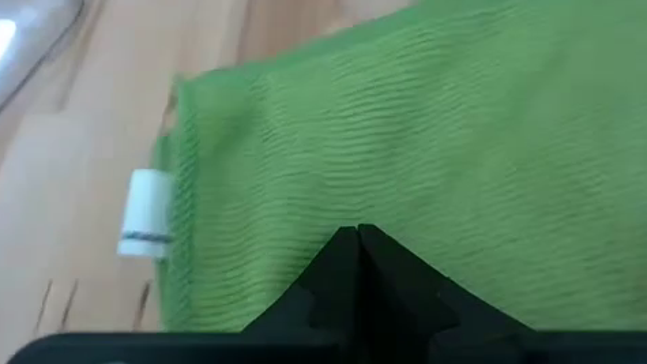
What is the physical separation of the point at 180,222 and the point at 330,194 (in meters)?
0.04

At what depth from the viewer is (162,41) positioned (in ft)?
0.61

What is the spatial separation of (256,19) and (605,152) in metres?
0.13

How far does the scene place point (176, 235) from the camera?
0.12 metres

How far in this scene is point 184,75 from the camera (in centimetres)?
17.3

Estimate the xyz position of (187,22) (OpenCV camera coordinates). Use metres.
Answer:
(-0.060, -0.070, 0.189)

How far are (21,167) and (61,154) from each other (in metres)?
0.02

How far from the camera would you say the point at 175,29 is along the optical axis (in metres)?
0.19

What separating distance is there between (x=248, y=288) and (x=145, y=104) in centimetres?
9.7

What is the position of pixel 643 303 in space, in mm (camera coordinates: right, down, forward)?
(70, 27, 98)

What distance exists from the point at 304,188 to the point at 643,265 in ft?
0.27

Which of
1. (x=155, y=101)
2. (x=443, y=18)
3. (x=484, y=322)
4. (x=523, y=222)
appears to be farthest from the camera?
(x=155, y=101)

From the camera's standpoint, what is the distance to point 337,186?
0.12 m

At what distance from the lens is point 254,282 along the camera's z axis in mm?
113

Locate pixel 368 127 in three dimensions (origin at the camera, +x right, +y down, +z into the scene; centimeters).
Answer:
(1.2, -1.5, 12.4)

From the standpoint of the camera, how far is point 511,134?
11.8 cm

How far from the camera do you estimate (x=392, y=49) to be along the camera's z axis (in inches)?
5.13

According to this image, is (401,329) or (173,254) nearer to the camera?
(401,329)

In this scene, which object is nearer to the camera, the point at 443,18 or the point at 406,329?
the point at 406,329

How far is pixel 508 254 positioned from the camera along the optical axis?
0.11 m

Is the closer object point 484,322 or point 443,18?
point 484,322

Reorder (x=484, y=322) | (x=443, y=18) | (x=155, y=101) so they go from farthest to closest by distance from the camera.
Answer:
(x=155, y=101)
(x=443, y=18)
(x=484, y=322)

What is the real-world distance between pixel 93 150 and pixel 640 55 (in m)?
0.18
